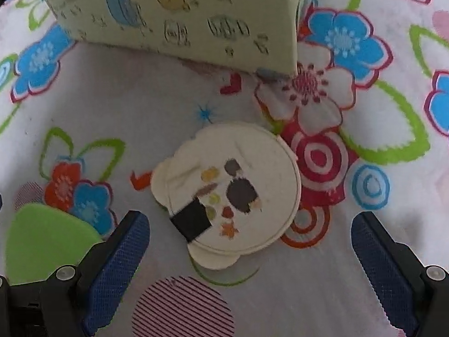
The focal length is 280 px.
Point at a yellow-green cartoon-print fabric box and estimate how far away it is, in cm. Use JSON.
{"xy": [227, 0], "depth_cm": 12.3}
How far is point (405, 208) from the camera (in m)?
0.146
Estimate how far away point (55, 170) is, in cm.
16.3
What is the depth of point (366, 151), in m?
0.161
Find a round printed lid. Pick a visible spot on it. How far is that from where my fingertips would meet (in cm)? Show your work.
Where the fingertips would meet: at (251, 215), depth ≈ 12.9 cm
Round printed lid: at (242, 173), depth ≈ 15.0 cm
Forward = object depth − fingertip depth = 15.0 − 12.9 = 2.1 cm
Right of the fingertips ≈ -0.5 cm
Down from the fingertips ≈ -1.8 cm
Distance = √(forward² + right² + down²) = √(2.1² + (-0.5)² + (-1.8)²) = 2.8 cm
